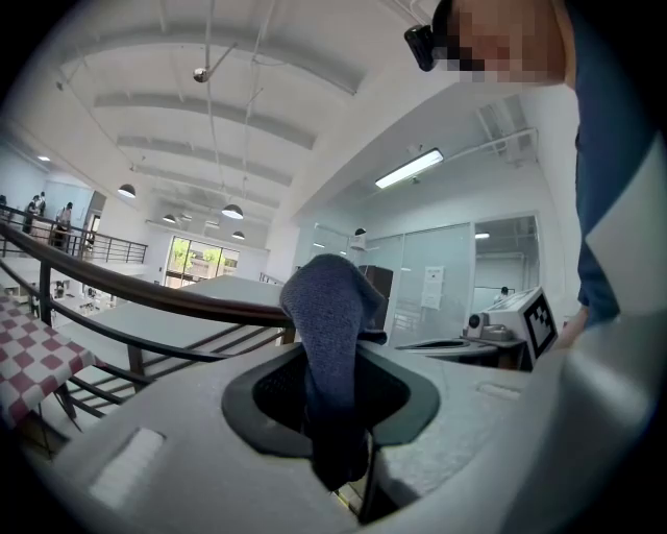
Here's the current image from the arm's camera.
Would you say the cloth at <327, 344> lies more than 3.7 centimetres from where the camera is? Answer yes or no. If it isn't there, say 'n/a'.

yes

